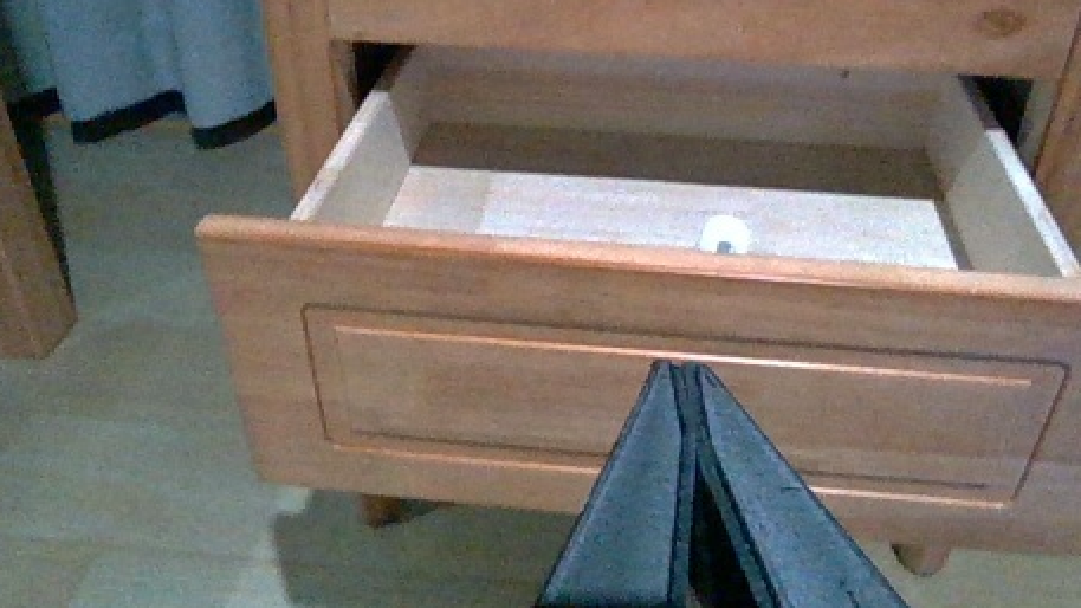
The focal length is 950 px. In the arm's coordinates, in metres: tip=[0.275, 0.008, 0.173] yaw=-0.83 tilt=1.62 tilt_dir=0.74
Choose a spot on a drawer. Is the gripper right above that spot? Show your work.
Drawer: at (448, 377)
Going straight down, the gripper lands: below the picture
Gap right in the picture ≈ -0.058 m
Gap up in the picture ≈ 0.227 m
Picture right, in the arm's axes = (cos(yaw), sin(yaw)) = (cos(-0.83), sin(-0.83)) = (0.675, -0.738)
Picture up, in the arm's axes = (-sin(yaw), cos(yaw)) = (0.738, 0.675)
Move = gap right * picture right + gap up * picture up = -0.058 * (0.675, -0.738) + 0.227 * (0.738, 0.675) = (0.128, 0.196) m
Goal = tip + move = (0.275, 0.008) + (0.128, 0.196) = (0.403, 0.204) m
Distance to move = sqrt(0.128^2 + 0.196^2) = 0.234 m
Lined up (within 0.02 m)? 0.234 >= 0.02, so no
